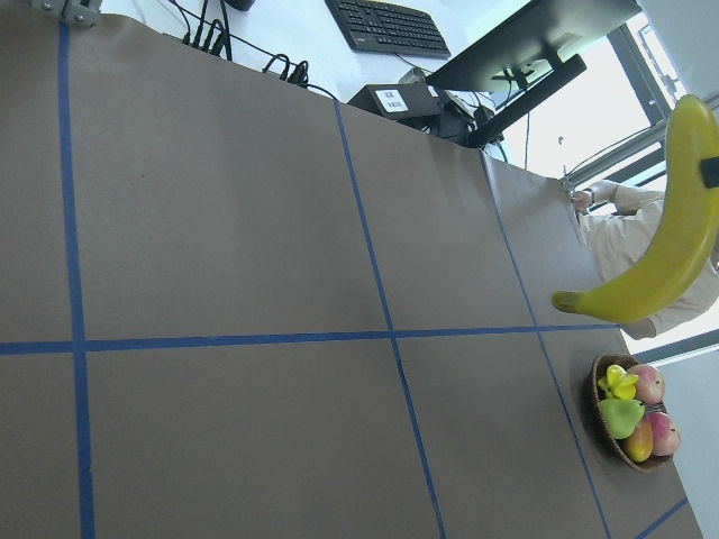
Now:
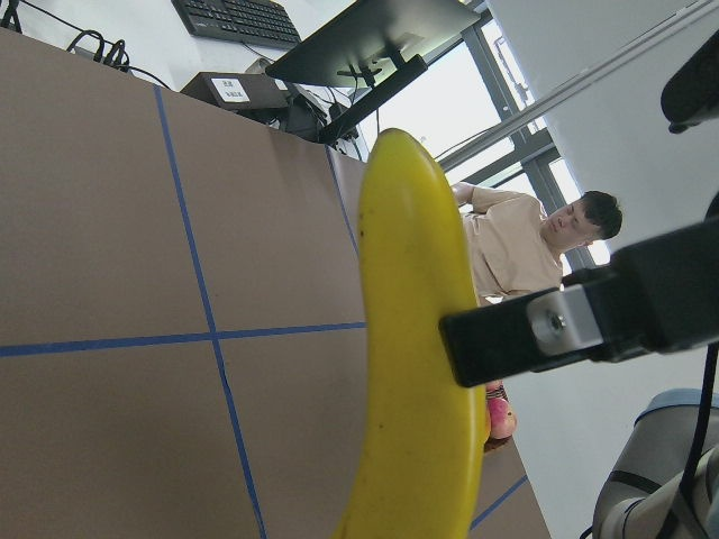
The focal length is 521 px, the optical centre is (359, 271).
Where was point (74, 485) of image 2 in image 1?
[291, 461]
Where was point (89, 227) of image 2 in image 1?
[290, 231]
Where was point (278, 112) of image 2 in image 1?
[429, 119]
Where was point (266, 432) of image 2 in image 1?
[440, 429]
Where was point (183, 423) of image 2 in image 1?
[371, 414]
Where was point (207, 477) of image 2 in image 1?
[392, 466]
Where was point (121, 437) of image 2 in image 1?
[324, 422]
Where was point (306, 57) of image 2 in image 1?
[466, 64]
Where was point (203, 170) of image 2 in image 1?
[376, 177]
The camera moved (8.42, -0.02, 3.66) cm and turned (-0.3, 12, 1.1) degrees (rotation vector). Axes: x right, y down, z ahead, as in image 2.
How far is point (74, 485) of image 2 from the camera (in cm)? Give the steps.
In image 1: (291, 461)
Lens distortion: small
Without the rotation = (291, 461) rotated by (0.3, -12, -1.1) degrees = (179, 470)
Disparity in x = 179 - 74 = 105 px
Pixels from centre = 179 - 359 = -180 px
Depth = (focal length · move right - pixels from centre · move ahead) / disparity = (521 · 8.42 - (-180) · 3.66) / 105 = (4386.82 - (-658.8)) / 105 = 5045.62 / 105 = 48.1 cm
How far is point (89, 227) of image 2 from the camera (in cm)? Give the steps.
In image 1: (290, 231)
Lens distortion: small
Without the rotation = (290, 231) rotated by (0.3, -12, -1.1) degrees = (173, 229)
Disparity in x = 173 - 89 = 84 px
Pixels from centre = 173 - 359 = -186 px
Depth = (focal length · move right - pixels from centre · move ahead) / disparity = (521 · 8.42 - (-186) · 3.66) / 84 = (4386.82 - (-680.76)) / 84 = 5067.58 / 84 = 60.3 cm
